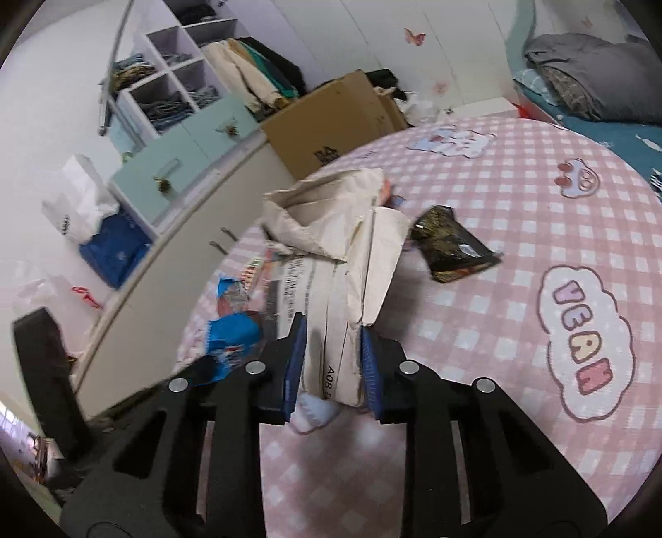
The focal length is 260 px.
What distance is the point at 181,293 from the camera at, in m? 0.707 metres
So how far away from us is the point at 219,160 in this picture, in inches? 38.2 inches
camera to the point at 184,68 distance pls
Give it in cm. 83.2 centimetres
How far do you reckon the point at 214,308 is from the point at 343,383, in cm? 25.5 centimetres
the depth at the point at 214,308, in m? 0.308 metres
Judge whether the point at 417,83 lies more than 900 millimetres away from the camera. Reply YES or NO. YES
